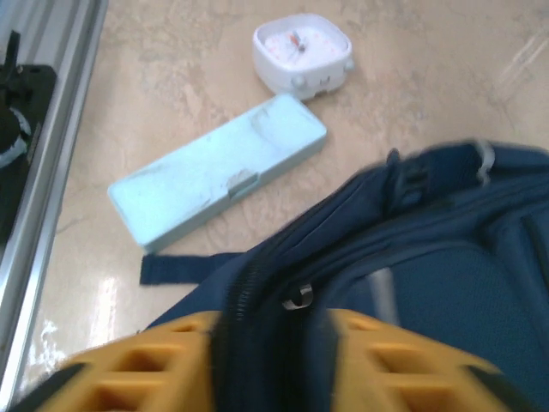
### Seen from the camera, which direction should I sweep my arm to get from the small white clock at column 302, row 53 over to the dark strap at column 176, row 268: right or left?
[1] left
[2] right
1

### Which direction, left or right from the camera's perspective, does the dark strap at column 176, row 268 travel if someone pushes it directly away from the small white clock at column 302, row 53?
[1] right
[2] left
2

